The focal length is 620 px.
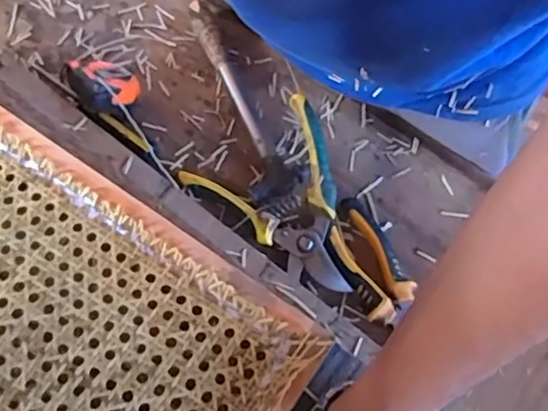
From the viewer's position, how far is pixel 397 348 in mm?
346

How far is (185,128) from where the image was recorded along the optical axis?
2.038ft

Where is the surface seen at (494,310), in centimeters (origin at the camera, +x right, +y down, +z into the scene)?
(10.3, 4.9, 28.8)

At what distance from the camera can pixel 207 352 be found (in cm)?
41.4

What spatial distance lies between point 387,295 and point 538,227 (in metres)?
0.277

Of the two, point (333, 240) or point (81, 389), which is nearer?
point (81, 389)

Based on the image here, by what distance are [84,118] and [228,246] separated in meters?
0.186

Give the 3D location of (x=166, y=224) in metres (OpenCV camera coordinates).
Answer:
(-0.077, 0.014, 0.447)

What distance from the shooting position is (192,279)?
43.7 cm

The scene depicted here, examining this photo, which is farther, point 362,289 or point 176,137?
point 176,137

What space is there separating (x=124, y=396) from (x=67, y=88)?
1.145 ft

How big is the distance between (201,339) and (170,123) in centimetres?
27.5

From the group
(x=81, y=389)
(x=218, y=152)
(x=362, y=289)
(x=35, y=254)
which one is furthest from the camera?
(x=218, y=152)

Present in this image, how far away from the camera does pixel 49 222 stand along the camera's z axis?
1.469ft

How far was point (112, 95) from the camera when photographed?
1.882ft

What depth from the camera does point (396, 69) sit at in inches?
15.51

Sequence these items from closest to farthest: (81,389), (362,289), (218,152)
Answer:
(81,389)
(362,289)
(218,152)

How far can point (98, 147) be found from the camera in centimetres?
56.4

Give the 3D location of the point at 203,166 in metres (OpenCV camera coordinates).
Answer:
(-0.069, -0.038, 0.600)

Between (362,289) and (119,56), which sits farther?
(119,56)

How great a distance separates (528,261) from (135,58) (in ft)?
1.614

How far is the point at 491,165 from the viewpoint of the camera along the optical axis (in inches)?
23.65

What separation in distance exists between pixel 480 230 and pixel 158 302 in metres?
0.226
